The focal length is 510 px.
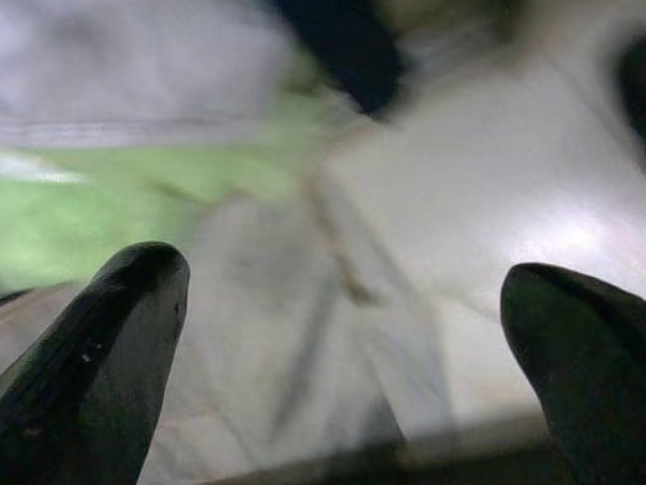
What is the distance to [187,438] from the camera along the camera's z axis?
90.4cm

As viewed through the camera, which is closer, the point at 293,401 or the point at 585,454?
the point at 585,454

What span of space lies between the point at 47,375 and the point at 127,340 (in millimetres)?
13

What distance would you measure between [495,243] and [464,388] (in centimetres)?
22.1

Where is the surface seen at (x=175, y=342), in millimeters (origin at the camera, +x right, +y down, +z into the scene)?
(-29, 20, 100)

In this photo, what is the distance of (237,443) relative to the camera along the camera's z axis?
87.4cm

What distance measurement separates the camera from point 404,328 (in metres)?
0.756

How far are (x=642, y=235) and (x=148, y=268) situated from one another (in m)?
0.659

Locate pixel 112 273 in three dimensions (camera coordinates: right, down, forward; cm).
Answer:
(-3.4, 0.5, 8.0)

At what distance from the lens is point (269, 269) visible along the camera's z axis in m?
0.821

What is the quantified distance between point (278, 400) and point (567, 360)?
824 millimetres

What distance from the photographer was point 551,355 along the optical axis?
8.9cm

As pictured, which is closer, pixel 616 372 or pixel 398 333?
pixel 616 372

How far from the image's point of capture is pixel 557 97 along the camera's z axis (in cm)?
60.5

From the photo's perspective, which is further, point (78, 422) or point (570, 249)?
point (570, 249)

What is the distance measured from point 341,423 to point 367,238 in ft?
1.038

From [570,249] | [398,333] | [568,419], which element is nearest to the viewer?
[568,419]

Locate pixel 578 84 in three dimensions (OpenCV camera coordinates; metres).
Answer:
(0.299, -0.185, 0.596)

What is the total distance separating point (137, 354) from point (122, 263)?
0.017m

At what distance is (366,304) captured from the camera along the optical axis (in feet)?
2.519

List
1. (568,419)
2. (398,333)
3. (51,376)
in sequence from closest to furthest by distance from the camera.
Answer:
(51,376)
(568,419)
(398,333)

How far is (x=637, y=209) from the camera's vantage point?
0.599m

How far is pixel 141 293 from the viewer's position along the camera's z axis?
78 millimetres
